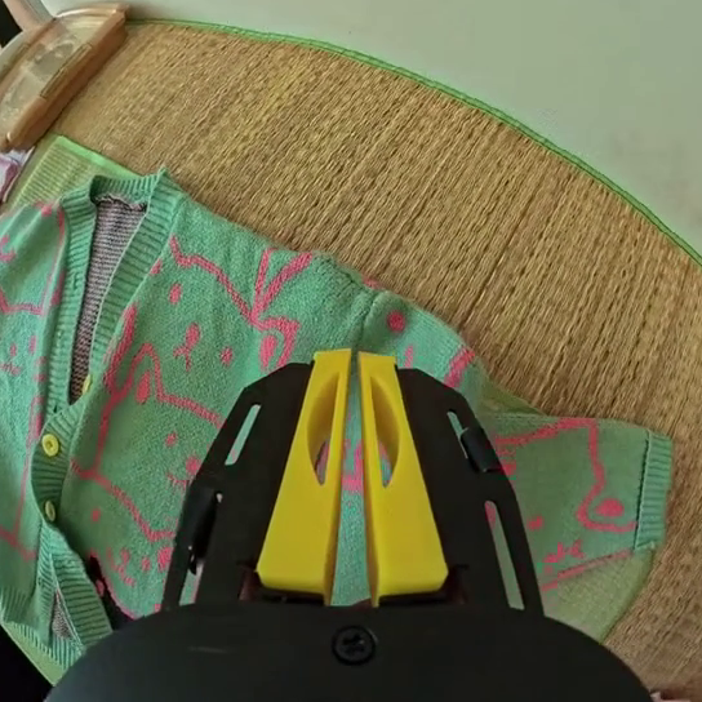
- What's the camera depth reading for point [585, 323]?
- 13.6 inches
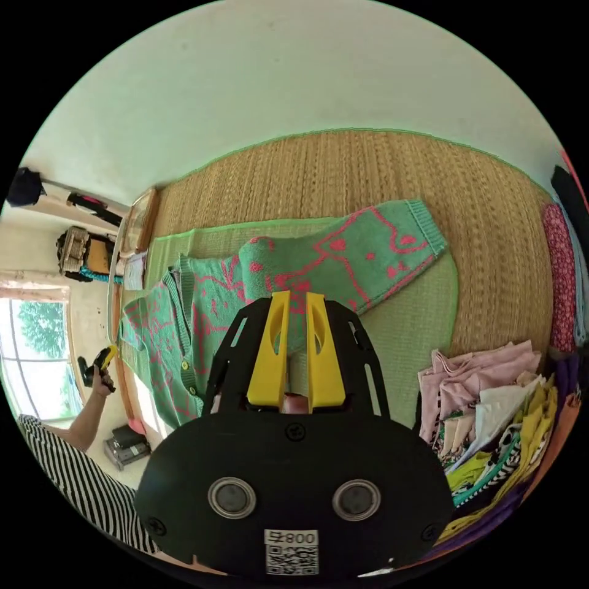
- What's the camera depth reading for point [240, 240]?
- 17.4 inches
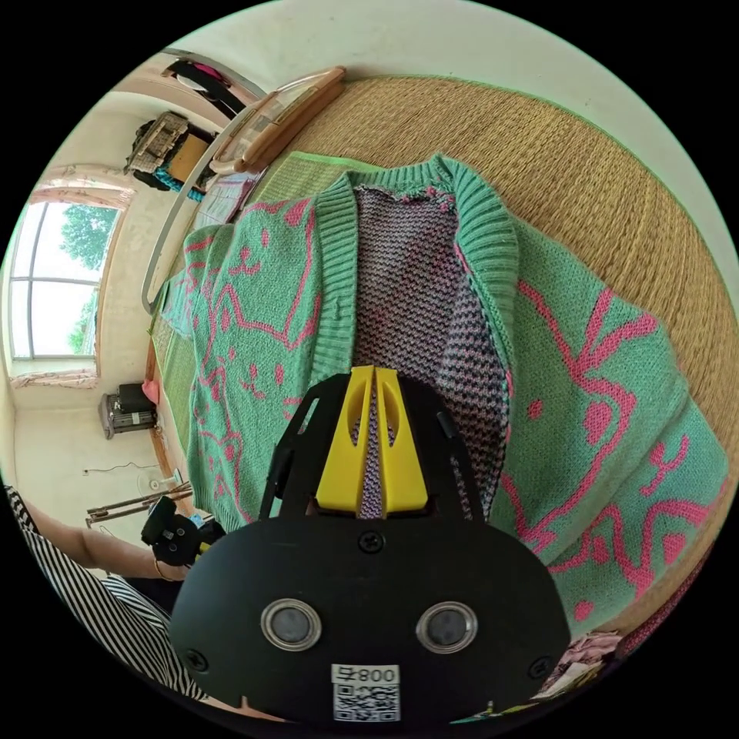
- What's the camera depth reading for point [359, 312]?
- 7.5 inches
